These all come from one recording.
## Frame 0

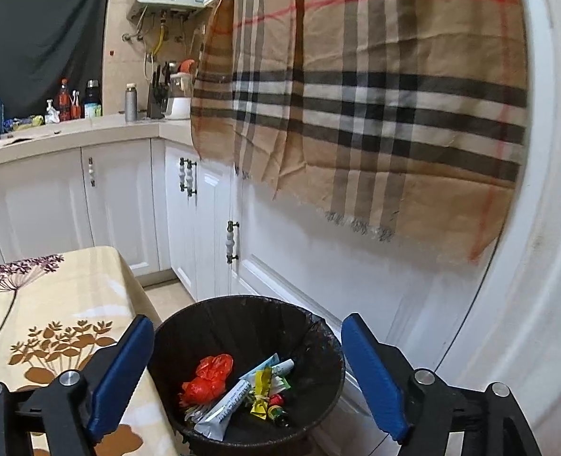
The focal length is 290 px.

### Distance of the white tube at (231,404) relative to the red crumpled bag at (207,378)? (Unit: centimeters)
around 5.7 cm

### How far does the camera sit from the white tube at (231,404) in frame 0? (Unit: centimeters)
around 36.1 cm

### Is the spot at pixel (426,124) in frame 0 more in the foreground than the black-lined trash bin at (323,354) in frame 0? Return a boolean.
true

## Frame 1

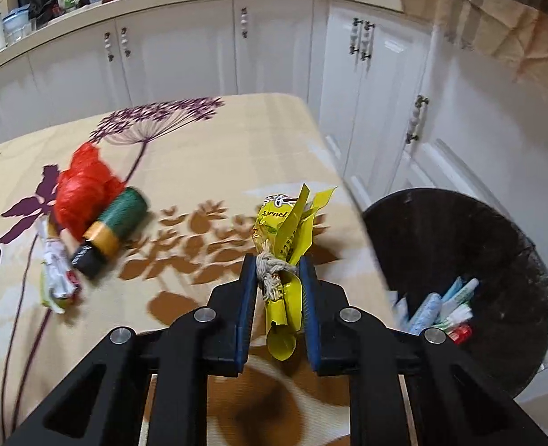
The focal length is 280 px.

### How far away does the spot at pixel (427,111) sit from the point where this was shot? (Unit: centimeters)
around 49.5 cm

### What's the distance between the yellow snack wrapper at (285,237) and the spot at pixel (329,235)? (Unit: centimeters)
around 5.9 cm

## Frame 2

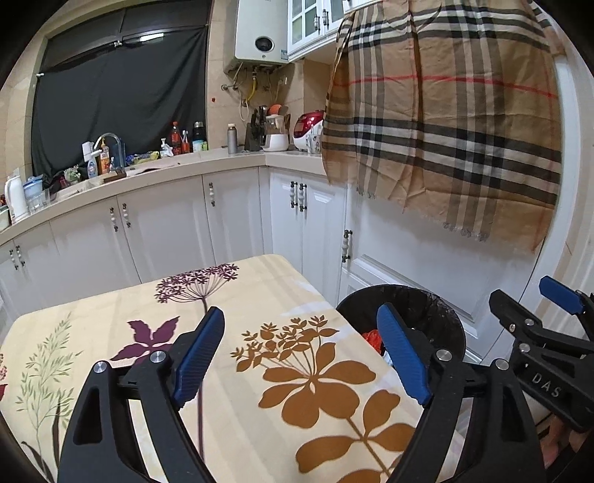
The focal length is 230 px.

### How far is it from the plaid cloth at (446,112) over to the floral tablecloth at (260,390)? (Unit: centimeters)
around 55.3 cm

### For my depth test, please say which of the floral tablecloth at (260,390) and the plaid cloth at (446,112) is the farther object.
the plaid cloth

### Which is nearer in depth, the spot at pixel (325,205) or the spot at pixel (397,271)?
the spot at pixel (397,271)

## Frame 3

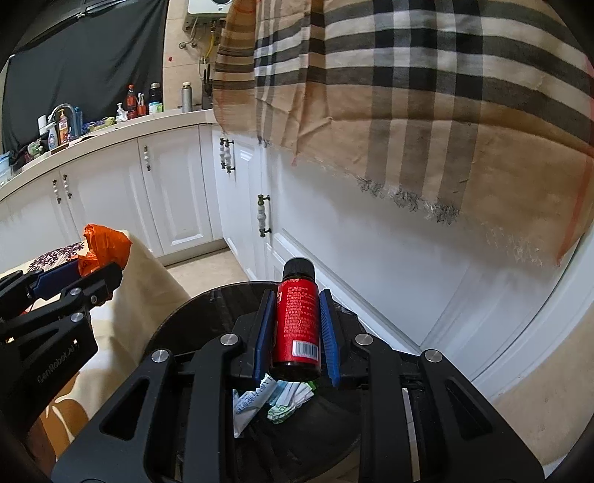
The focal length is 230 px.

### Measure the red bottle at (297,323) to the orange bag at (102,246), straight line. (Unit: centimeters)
around 13.6 cm

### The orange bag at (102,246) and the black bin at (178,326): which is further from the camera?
the black bin

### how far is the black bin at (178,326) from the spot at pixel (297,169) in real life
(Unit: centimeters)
around 34.2 cm

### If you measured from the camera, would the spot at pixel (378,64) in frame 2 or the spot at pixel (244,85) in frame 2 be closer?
the spot at pixel (378,64) in frame 2

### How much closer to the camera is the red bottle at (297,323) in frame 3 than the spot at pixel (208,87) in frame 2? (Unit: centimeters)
113.1 cm

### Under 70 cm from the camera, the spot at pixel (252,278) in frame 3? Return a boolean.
false

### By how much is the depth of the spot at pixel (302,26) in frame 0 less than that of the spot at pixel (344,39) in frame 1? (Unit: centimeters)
38.6 cm

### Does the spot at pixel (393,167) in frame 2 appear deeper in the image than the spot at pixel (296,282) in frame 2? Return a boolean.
true

